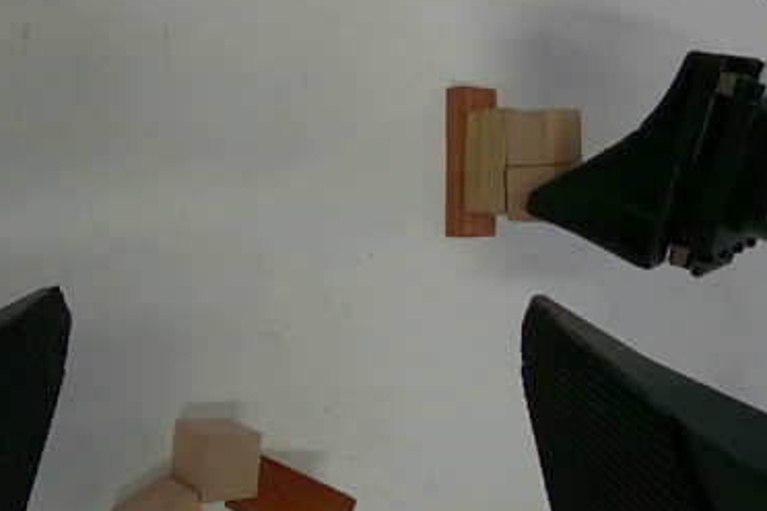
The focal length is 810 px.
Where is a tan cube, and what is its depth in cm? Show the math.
Position in the image: (215, 452)
Edge pixels: (174, 458), (259, 463)
Size in pixels = √((259 - 174)² + (463 - 458)²) = 85 px
Physical size ≈ 3.9 cm
Distance = focal length × physical size / size in pixels = 810 × 3.9 / 85 = 37.2 cm
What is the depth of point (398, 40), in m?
0.461
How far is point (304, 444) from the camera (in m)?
0.426
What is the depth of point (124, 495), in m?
0.365
